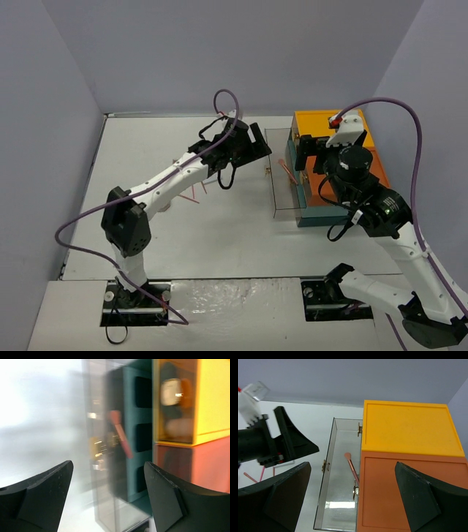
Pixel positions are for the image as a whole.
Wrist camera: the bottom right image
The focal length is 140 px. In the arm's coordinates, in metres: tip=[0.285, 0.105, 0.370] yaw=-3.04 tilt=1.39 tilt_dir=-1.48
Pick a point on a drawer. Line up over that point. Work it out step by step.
Drawer: pixel (340, 503)
Spot straight below the gripper: (352, 508)
Error right in the picture ≈ -0.039 m
Error up in the picture ≈ 0.017 m
Picture right, in the arm's axes = (cos(yaw), sin(yaw)) = (cos(-3.04), sin(-3.04)) = (-0.995, -0.101)
Picture up, in the arm's axes = (-sin(yaw), cos(yaw)) = (0.101, -0.995)
Move = error right * picture right + error up * picture up = -0.039 * (-0.995, -0.101) + 0.017 * (0.101, -0.995) = (0.041, -0.013) m
Goal = tip + move = (0.285, 0.105) + (0.041, -0.013) = (0.326, 0.092) m
Distance to move = sqrt(0.041^2 + (-0.013)^2) = 0.043 m
Lined up before the move (within 0.02 m)? 0.043 >= 0.02, so no
